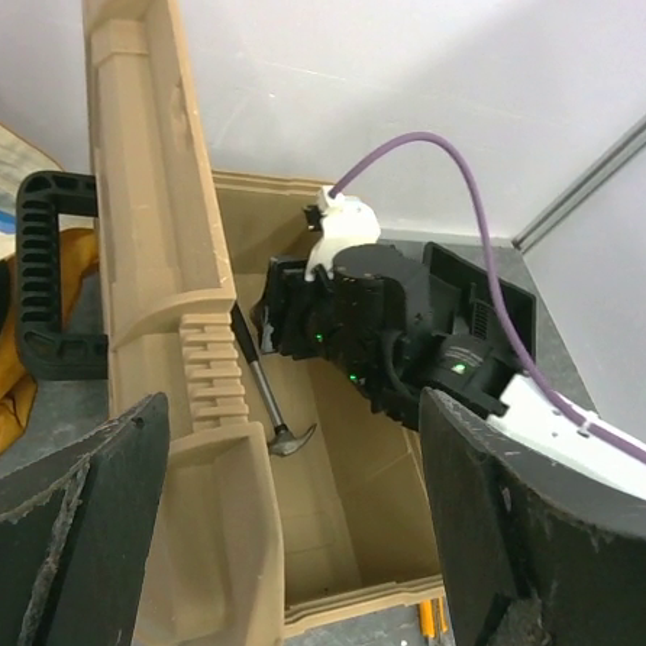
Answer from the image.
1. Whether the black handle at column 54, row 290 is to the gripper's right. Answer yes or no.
No.
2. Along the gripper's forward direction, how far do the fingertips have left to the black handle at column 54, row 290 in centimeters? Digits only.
14.6
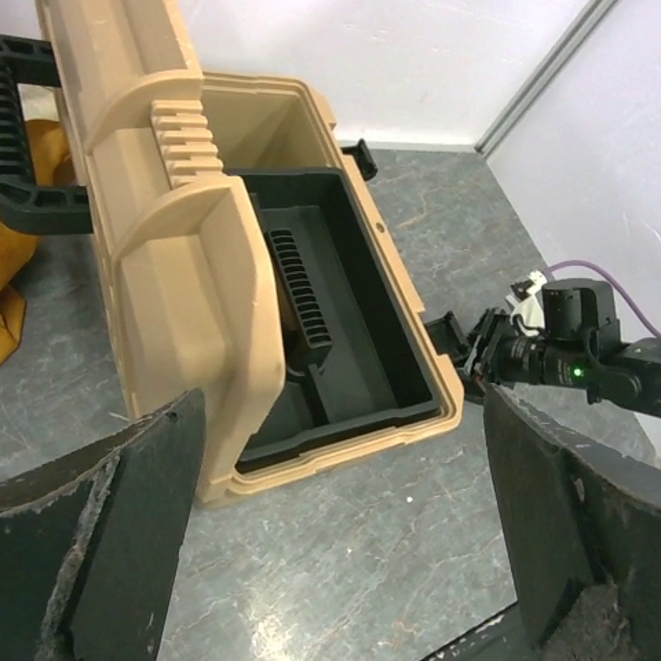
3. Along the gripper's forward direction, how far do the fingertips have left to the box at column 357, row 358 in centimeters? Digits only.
24.6
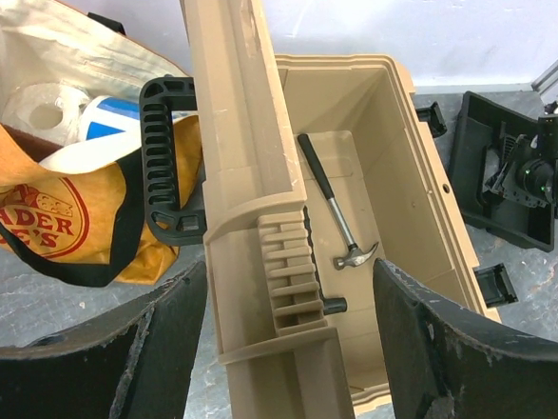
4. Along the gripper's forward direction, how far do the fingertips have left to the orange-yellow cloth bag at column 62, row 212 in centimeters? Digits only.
19.8
